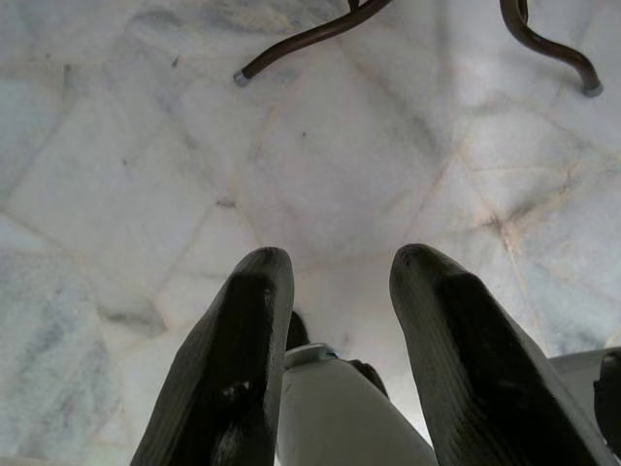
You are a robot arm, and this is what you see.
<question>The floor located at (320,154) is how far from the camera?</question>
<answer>69.5 cm</answer>
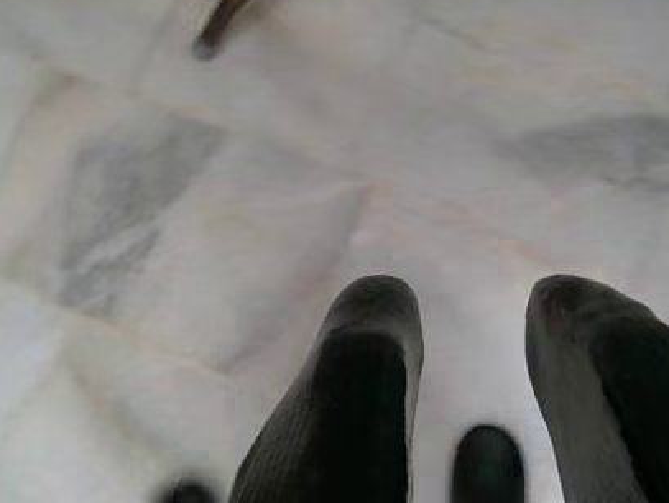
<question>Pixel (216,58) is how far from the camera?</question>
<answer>80.7 cm</answer>
